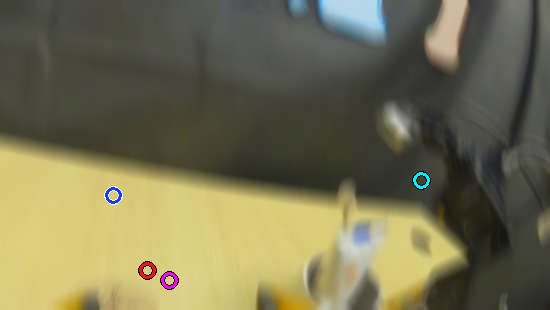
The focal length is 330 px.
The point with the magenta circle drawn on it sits 13.7 inches from the camera.
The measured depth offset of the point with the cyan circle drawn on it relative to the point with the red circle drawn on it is 26.1 inches.
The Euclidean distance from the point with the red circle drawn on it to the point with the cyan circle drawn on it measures 36.4 inches.
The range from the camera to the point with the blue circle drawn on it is 18.1 inches.
